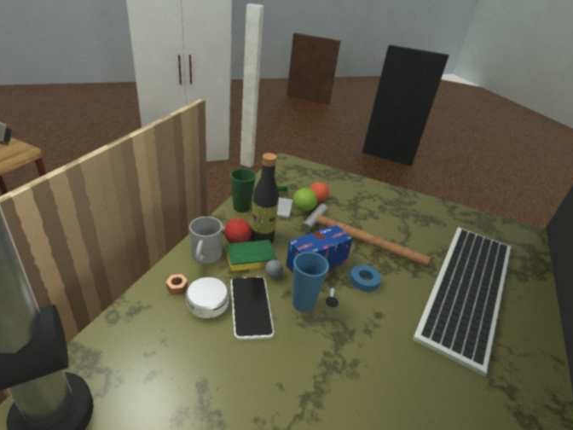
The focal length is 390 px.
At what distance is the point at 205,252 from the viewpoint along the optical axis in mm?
857

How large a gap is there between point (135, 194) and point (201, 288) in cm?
57.5

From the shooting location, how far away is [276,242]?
0.963 meters

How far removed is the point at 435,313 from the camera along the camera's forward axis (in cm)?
81.1

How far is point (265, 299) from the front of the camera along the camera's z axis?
79.9 cm

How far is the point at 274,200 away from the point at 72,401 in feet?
1.758

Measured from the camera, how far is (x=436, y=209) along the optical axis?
116.6 centimetres

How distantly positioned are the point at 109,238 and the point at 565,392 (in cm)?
114.8

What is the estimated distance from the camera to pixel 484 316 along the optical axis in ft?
2.689

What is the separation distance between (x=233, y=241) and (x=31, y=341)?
511 mm

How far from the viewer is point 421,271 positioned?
36.86 inches

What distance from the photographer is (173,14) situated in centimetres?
199.3

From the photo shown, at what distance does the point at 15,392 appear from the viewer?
1.529ft

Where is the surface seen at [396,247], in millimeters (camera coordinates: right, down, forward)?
(266, 80, 961)

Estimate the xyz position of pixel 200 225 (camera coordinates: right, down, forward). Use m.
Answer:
(-0.202, 0.025, 0.894)

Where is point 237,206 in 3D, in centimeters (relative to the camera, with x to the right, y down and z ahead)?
(-13.4, -2.2, 103.9)

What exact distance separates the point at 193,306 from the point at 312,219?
408mm

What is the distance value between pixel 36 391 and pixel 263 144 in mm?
2499
